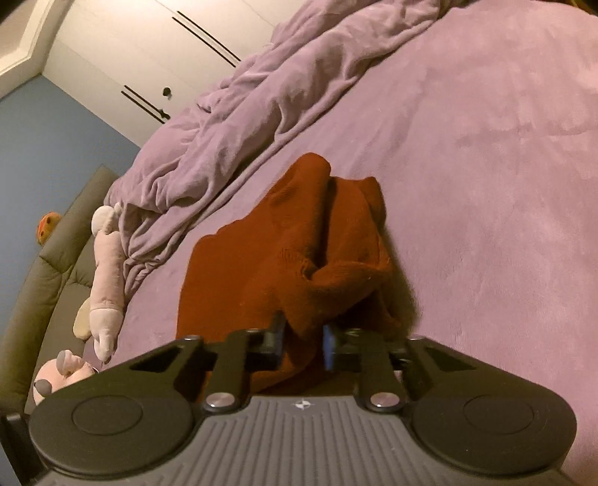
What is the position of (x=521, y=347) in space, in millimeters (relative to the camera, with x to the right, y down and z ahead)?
(113, 49, 105)

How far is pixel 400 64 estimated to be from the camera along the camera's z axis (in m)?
0.357

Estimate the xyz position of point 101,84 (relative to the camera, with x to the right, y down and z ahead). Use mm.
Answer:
(-1810, -1514, 1674)

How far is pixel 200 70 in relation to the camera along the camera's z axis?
1.753 metres

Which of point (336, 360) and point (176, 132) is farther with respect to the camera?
point (176, 132)

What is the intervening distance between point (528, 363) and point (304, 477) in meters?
0.130

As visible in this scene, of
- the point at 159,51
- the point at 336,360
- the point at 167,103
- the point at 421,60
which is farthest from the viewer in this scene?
the point at 167,103

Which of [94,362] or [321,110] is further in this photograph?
[94,362]

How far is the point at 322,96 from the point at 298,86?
0.165 feet

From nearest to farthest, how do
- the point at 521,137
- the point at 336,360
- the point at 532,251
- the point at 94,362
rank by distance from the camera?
the point at 336,360, the point at 532,251, the point at 521,137, the point at 94,362

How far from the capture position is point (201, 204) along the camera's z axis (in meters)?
0.641

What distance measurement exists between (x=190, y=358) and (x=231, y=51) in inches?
89.47

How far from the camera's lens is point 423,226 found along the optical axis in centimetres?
19.5

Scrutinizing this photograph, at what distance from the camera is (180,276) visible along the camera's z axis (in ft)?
1.893

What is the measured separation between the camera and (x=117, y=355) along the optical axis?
0.684 meters

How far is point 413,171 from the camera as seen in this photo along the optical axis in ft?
0.759

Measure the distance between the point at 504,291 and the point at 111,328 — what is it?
1.033 metres

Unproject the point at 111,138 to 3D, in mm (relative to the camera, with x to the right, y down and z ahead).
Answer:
(-1797, -1074, 2004)

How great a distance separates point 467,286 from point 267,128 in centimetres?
48.9

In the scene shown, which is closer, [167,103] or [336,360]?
[336,360]

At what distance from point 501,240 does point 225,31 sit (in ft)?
7.356

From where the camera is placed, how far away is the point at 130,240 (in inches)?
33.18

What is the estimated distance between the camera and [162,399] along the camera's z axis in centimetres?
5.2
